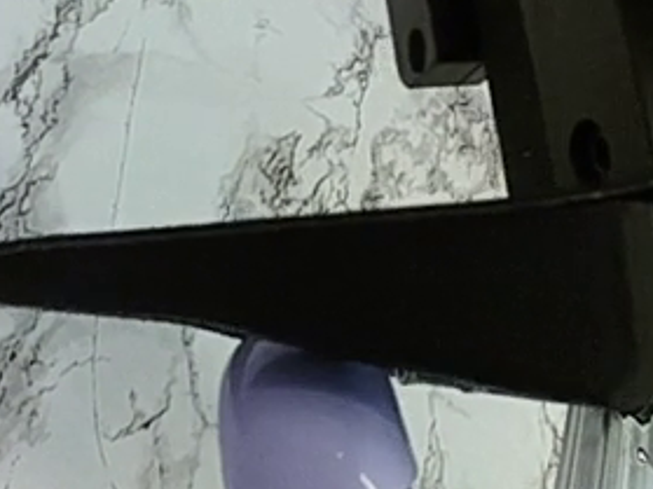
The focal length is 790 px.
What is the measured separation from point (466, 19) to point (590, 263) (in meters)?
0.061

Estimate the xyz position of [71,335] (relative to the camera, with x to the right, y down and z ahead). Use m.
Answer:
(-0.083, 0.031, 0.248)

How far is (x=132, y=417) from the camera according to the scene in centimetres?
25.0

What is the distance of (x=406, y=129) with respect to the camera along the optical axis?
0.440m

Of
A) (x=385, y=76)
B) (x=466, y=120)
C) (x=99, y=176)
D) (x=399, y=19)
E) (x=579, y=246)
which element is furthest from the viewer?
(x=466, y=120)

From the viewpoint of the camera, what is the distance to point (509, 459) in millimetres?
367

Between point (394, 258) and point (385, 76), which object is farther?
point (385, 76)

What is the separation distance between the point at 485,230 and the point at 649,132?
0.77 inches

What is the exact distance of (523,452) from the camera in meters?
0.377

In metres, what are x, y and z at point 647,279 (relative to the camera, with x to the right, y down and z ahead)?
(0.031, 0.004, 0.072)

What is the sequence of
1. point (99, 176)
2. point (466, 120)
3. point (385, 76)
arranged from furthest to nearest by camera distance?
1. point (466, 120)
2. point (385, 76)
3. point (99, 176)

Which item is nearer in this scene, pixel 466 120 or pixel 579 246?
pixel 579 246

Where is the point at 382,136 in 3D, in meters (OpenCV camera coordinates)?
(0.030, -0.058, 0.421)

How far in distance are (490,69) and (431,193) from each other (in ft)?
1.010

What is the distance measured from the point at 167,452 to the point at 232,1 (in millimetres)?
237

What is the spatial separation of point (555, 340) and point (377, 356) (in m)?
0.017

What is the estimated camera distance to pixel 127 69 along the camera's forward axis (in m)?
0.318

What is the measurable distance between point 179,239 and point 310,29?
36.6cm

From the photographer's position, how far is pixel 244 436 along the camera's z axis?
0.257ft

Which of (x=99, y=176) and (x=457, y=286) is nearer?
(x=457, y=286)

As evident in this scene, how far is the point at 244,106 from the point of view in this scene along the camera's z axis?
35.7cm

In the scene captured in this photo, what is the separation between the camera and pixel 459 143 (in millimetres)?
476

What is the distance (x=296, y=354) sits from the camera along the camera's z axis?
8.3 centimetres
